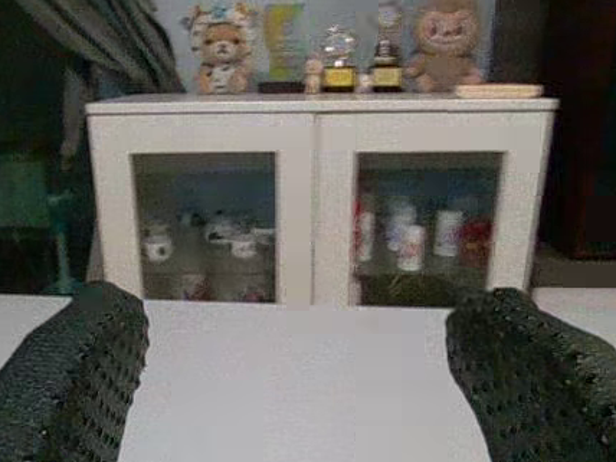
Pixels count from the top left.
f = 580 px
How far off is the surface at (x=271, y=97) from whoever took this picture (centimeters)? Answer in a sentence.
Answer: In camera coordinates, the surface at (x=271, y=97) has a depth of 102.0 cm.
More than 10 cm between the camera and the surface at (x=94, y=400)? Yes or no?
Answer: no
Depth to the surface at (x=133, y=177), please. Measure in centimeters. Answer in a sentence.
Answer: Measured from the camera, the surface at (x=133, y=177) is 94.0 cm away.
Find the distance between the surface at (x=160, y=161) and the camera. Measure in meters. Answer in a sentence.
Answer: Seen from the camera, the surface at (x=160, y=161) lies at a depth of 0.948 m.
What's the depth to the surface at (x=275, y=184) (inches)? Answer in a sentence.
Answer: The surface at (x=275, y=184) lies at roughly 38.0 in from the camera.
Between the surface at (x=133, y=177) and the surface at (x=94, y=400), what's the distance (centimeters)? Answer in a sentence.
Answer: The vector from the surface at (x=133, y=177) to the surface at (x=94, y=400) has a length of 91.0 cm.
